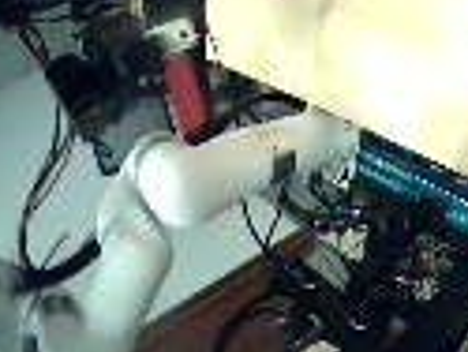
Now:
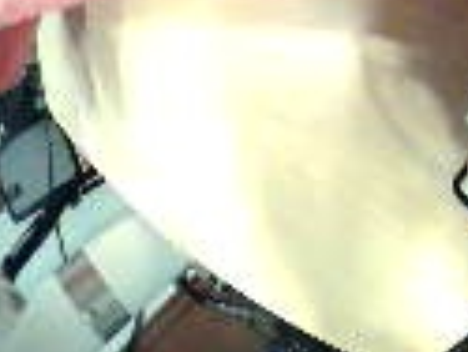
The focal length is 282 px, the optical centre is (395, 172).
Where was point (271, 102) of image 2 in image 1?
[465, 16]
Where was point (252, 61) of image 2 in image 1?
[460, 3]
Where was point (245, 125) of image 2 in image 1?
[450, 26]
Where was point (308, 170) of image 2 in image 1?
out of view
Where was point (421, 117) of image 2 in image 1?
out of view
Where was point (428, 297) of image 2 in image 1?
out of view
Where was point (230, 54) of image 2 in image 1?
[450, 0]
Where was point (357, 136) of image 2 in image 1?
out of view
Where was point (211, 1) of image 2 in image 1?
out of view
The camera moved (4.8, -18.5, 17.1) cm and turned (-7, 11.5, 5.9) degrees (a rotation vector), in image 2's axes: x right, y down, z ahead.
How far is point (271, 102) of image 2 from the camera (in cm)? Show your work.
In image 1: (465, 16)
Lens distortion: too large to triangulate
Depth ≈ 9.7 cm
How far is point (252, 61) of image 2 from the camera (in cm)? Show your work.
In image 1: (460, 3)
Lens distortion: too large to triangulate
Depth ≈ 9.1 cm
